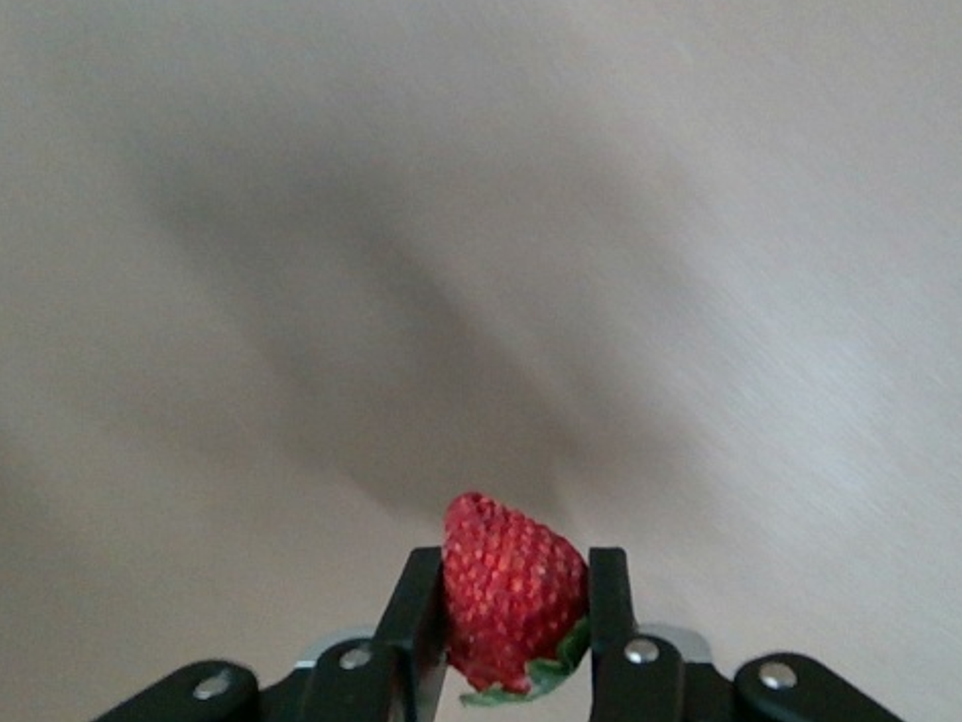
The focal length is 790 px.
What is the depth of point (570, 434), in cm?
18.4
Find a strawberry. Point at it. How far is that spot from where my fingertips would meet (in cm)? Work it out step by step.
Where the fingertips would meet: at (518, 592), depth: about 16.4 cm
Strawberry: at (513, 576), depth: about 13.8 cm
Ahead = object depth - fingertip depth = 13.8 - 16.4 = -2.6 cm
Right of the fingertips: about 0.1 cm
Down from the fingertips: about -1.2 cm
Distance = sqrt(ahead^2 + right^2 + down^2) = sqrt((-2.6)^2 + 0.1^2 + (-1.2)^2) = 2.9 cm
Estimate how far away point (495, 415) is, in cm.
18.4
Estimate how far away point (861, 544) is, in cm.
18.5
